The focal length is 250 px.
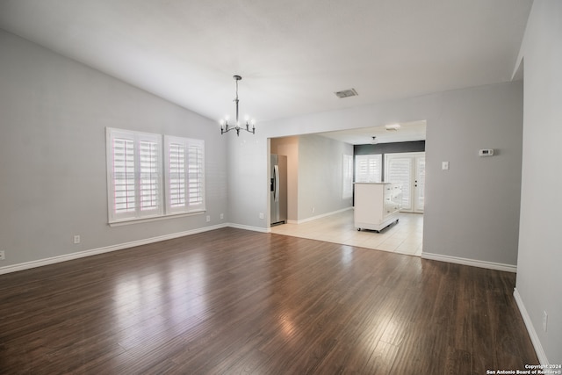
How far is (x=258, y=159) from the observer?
20.4 ft

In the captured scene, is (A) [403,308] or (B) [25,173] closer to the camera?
(A) [403,308]

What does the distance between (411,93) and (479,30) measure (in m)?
1.50

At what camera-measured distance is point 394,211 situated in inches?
276

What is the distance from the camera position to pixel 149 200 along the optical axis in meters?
5.07

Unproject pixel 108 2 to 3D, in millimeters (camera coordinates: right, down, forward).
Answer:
(-1927, -2070, 2826)

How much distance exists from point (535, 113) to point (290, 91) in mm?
3238

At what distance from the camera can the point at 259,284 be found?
3158mm

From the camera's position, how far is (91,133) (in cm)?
434

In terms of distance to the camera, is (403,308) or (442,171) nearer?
(403,308)

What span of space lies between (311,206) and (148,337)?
6.05m

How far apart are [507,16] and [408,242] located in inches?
151

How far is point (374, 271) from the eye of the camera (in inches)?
140

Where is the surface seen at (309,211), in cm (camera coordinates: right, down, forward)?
(87, 72, 770)

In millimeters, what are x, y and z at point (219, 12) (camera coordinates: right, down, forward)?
(-660, -1890, 2736)

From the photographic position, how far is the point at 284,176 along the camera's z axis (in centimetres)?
711

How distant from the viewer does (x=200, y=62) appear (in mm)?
3785

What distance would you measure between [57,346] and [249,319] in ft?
4.98

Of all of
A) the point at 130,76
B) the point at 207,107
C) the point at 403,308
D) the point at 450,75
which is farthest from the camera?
the point at 207,107

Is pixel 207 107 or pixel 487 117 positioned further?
pixel 207 107

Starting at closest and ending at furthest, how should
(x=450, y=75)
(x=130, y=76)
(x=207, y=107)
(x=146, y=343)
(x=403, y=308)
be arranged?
1. (x=146, y=343)
2. (x=403, y=308)
3. (x=450, y=75)
4. (x=130, y=76)
5. (x=207, y=107)

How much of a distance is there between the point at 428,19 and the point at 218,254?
4.26 metres

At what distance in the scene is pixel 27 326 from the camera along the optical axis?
2279 mm
